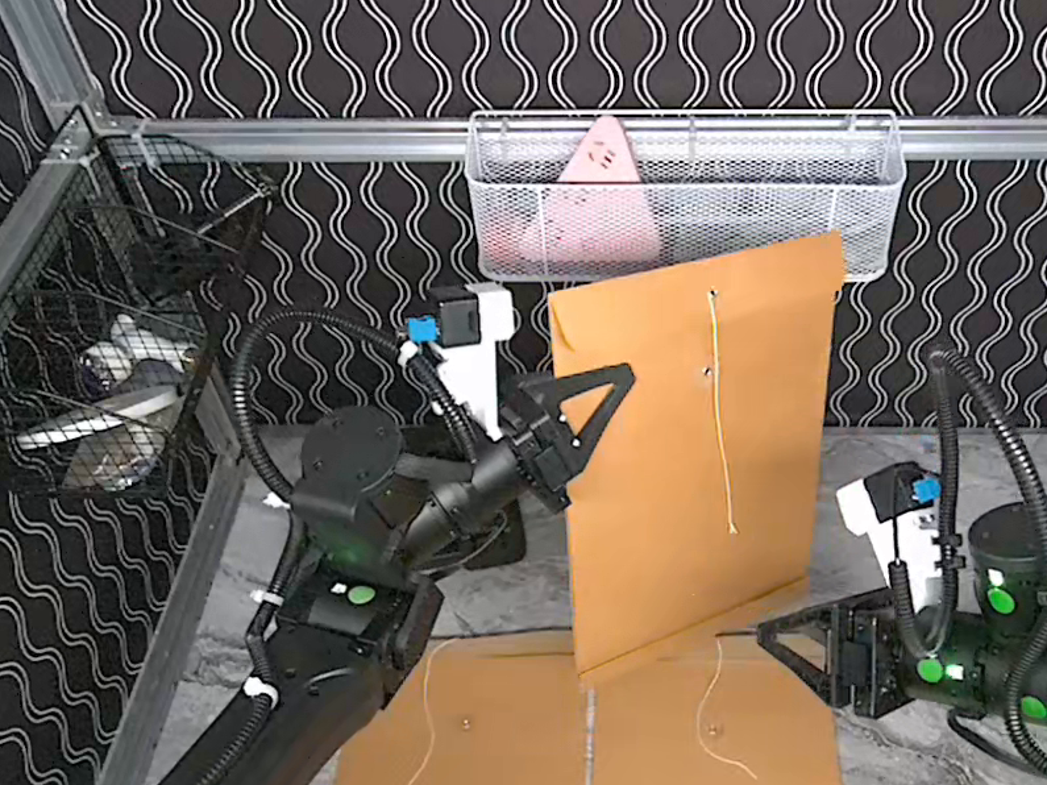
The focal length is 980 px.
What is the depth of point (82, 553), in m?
0.963
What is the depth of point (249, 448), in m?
0.512
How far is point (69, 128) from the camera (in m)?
0.908
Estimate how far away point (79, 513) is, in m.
0.956
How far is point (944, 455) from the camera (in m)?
0.553
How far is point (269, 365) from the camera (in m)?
1.196
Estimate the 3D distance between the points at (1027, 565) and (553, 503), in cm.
28.5
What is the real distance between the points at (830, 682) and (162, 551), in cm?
84.3
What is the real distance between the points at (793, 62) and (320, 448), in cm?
63.1
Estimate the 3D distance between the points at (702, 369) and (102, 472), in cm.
49.0
